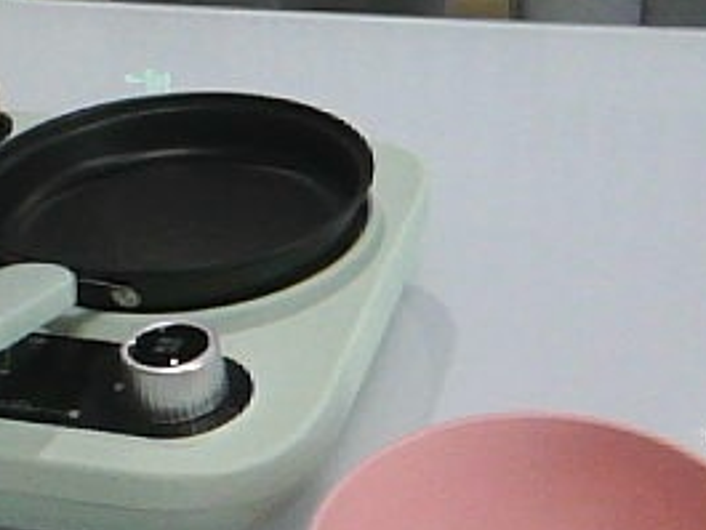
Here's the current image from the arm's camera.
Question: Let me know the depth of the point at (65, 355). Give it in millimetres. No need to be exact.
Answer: Approx. 451 mm

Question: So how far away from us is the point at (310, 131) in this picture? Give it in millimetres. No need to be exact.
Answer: Approx. 580 mm

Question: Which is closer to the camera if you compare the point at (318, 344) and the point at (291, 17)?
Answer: The point at (318, 344)

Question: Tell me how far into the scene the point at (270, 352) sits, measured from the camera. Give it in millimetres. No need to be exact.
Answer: Approx. 451 mm

